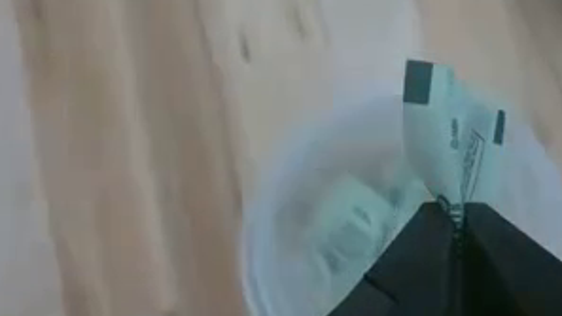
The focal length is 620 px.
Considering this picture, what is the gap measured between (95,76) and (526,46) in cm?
19.6

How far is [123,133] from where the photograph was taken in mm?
281

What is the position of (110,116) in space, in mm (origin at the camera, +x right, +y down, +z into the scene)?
(-71, -18, 281)

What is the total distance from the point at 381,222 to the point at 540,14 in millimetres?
127

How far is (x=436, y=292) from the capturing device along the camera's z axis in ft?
0.231

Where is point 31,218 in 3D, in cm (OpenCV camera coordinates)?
(-10.1, 2.4, 28.0)

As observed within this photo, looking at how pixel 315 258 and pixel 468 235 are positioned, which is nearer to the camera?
pixel 468 235

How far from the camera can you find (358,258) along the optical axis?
26.1 cm

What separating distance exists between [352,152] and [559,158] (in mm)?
98

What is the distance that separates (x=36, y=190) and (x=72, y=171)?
1.6 cm

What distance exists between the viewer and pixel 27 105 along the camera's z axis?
0.283m

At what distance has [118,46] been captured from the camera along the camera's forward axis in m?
0.283

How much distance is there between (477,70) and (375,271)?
22.1 cm

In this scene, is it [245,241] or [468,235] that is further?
[245,241]

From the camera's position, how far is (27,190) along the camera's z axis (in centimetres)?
28.0

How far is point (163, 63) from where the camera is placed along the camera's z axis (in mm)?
282

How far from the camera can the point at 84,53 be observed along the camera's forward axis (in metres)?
0.283

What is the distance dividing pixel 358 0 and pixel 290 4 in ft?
0.103

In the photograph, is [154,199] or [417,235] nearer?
[417,235]

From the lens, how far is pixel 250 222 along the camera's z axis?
27.5cm

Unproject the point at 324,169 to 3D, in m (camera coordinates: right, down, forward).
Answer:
(0.020, 0.005, 0.274)
